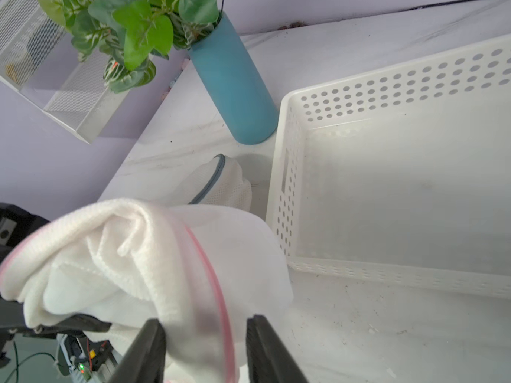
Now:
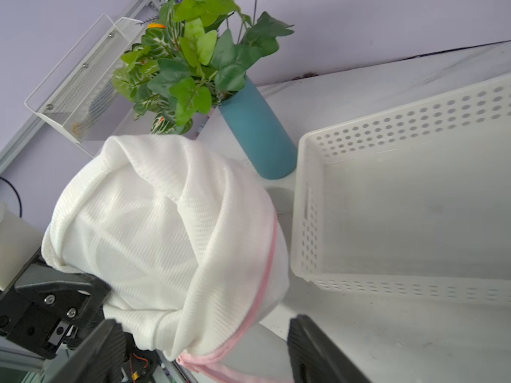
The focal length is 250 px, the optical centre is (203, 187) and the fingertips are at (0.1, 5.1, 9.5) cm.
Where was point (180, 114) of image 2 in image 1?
[130, 52]
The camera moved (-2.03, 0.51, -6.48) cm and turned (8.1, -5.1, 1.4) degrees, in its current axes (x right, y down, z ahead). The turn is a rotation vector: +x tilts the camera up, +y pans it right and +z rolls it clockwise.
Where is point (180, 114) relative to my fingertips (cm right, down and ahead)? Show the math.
Match in image 1: (130, 52)
Lens distortion: small
Without the rotation = (130, 52) rotated by (-8.1, 5.1, -1.4) degrees = (155, 98)
Parallax in x = 155 - 180 = -25 px
Pixels from centre = 155 - 203 = -48 px
Depth = (focal length * move right - pixels from centre * move ahead) / parallax = (250 * (-2.03) - (-48) * (-6.48)) / (-25) = (-507.5 - 311.04) / (-25) = -818.54 / (-25) = 32.7 cm
Right of the camera: about -3.0 cm
Down from the camera: about -9.0 cm
Offset = (right, down, depth) - fingertips = (-3.0, -9.0, 32.7) - (0.1, 5.1, 9.5) = (-3.1, -14.1, 23.2) cm
If I closed now, would that point be between the fingertips? no
